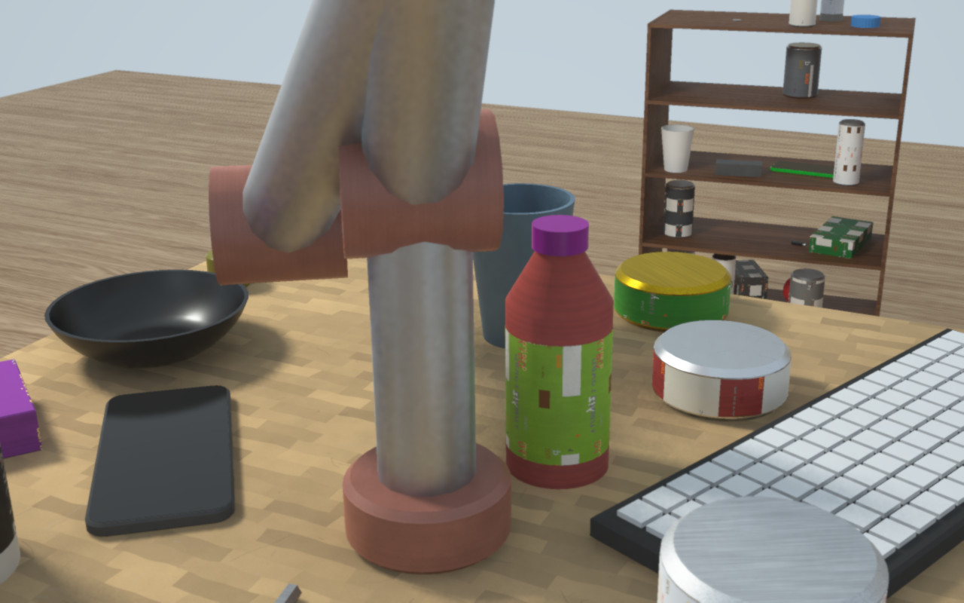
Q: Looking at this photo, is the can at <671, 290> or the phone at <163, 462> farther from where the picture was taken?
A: the can
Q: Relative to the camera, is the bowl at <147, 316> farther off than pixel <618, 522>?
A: yep
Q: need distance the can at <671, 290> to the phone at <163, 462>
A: 37.0cm
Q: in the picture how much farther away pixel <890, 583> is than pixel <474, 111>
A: 7.1cm
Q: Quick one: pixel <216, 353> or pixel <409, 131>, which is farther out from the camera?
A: pixel <216, 353>
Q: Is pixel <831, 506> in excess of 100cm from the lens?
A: nope
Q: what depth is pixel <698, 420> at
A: 71.3cm
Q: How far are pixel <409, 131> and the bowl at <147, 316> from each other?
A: 46.1cm
